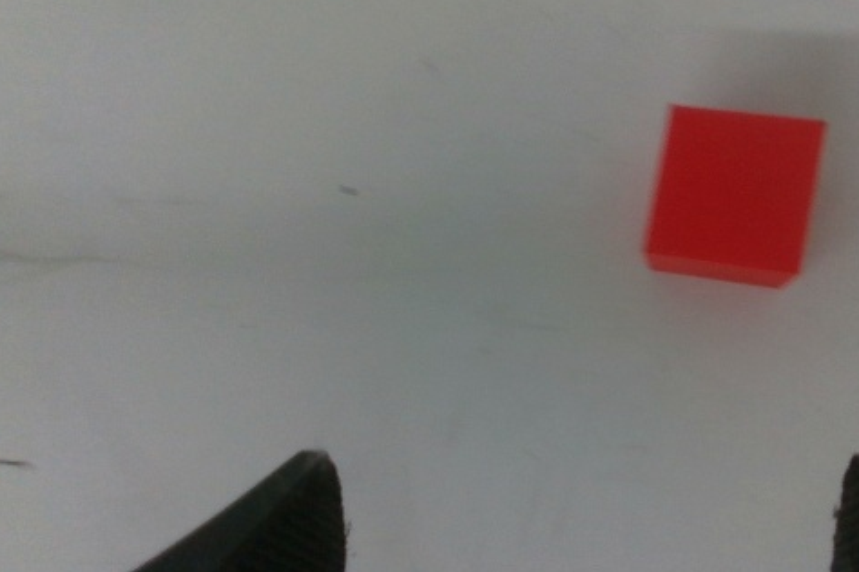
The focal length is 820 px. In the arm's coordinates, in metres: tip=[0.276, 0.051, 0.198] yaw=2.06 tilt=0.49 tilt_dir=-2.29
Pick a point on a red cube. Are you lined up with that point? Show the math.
Red cube: pixel (740, 158)
Where the gripper would land: (659, 430)
Gap right in the image ≈ 0.028 m
Gap up in the image ≈ 0.088 m
Image right, in the arm's axes = (cos(yaw), sin(yaw)) = (cos(2.06), sin(2.06)) = (-0.470, 0.883)
Image up, in the arm's axes = (-sin(yaw), cos(yaw)) = (-0.883, -0.470)
Move = gap right × image right + gap up × image up = 0.028 × (-0.470, 0.883) + 0.088 × (-0.883, -0.470) = (-0.091, -0.017) m
Goal = tip + move = (0.276, 0.051) + (-0.091, -0.017) = (0.185, 0.034) m
Distance to move = √((-0.091)² + (-0.017)²) = 0.093 m
Lined up (within 0.02 m)? 0.093 ≥ 0.02, so no
